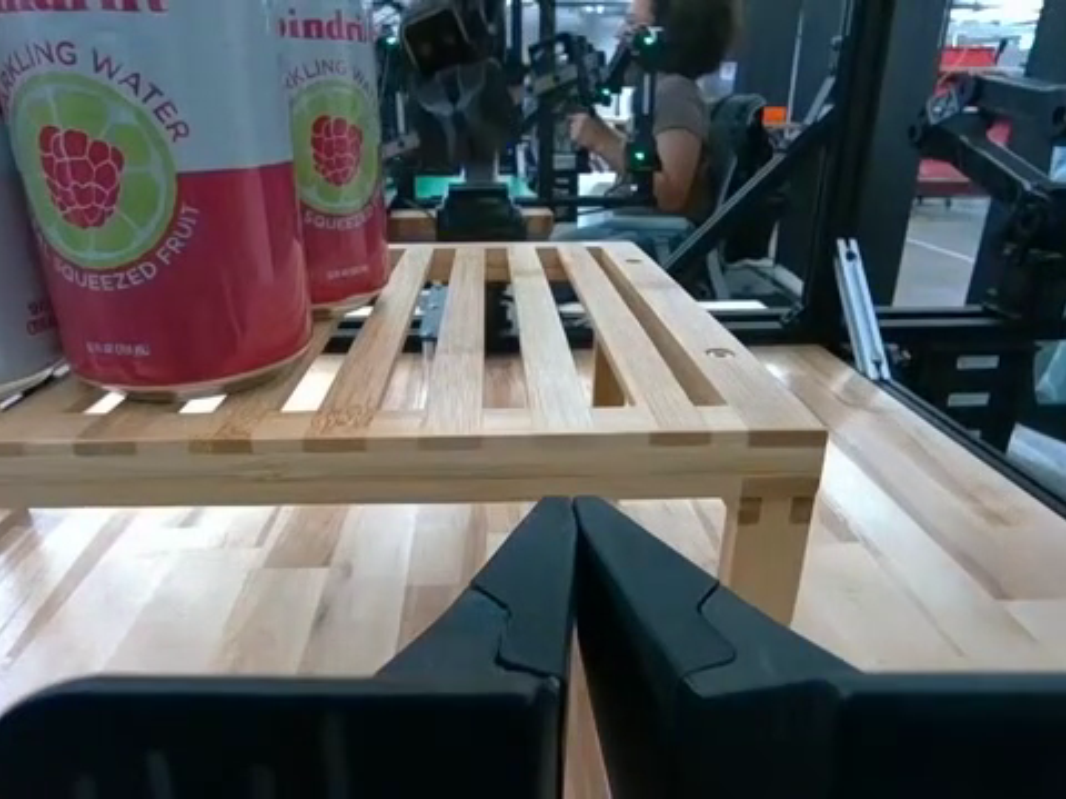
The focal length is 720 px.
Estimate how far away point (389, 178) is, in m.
0.556
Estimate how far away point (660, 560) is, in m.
0.081
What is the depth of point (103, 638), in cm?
35.2
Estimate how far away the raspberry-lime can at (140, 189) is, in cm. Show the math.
Actual size ≈ 6.1 cm
Endpoints: (32, 209), (293, 162)
Apparent size = √((293 - 32)² + (209 - 162)²) = 265 px
Distance from the camera = focal length × actual size / apparent size = 720 × 6.1 / 265 = 16.6 cm
